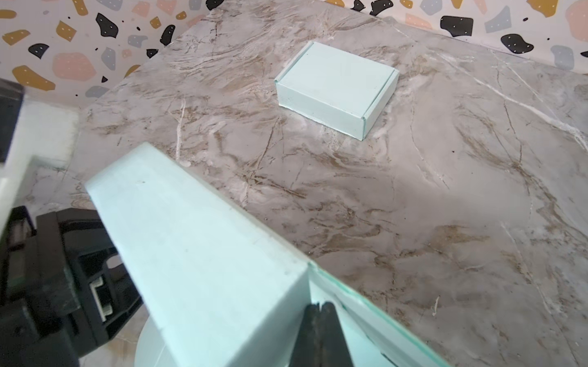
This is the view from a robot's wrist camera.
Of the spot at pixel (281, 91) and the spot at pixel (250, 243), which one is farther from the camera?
spot at pixel (281, 91)

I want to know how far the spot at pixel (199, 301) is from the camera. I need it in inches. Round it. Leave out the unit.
3

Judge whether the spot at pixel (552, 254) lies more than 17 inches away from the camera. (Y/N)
N

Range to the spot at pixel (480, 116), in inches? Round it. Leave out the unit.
14

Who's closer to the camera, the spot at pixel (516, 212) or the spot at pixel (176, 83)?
spot at pixel (516, 212)

